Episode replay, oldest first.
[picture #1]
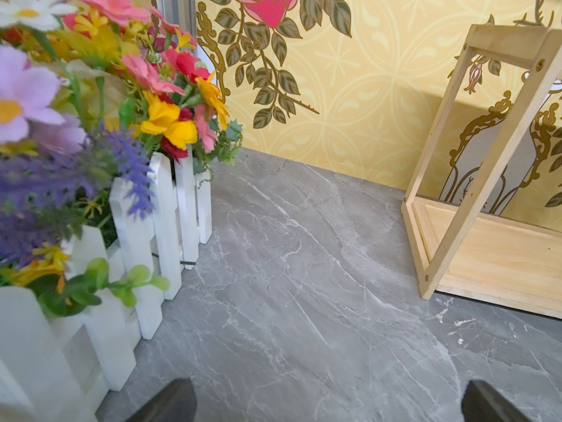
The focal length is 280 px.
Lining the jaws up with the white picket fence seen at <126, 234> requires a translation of 10.4 cm left and 2.0 cm up.
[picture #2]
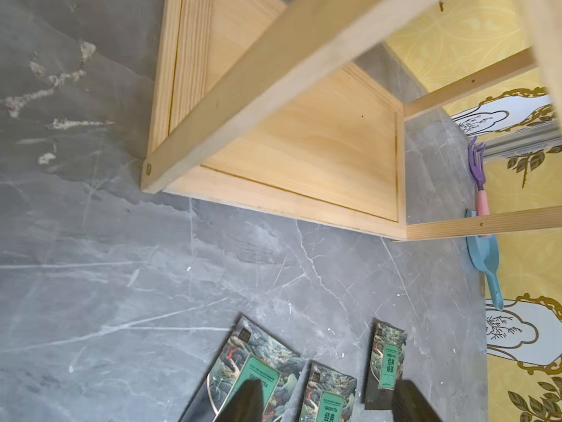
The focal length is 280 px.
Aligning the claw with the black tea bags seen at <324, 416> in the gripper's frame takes 0.1 cm right and 19.0 cm down.
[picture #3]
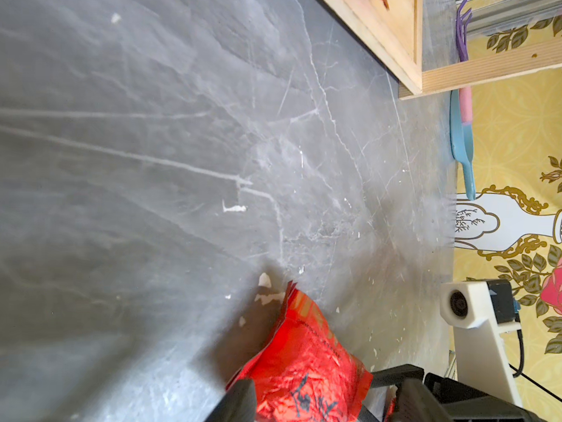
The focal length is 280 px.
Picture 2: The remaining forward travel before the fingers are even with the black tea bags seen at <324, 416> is 11.4 cm.
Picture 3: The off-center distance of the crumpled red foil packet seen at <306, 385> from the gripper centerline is 0.8 cm left.
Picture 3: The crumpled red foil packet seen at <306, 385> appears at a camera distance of 13.8 cm.
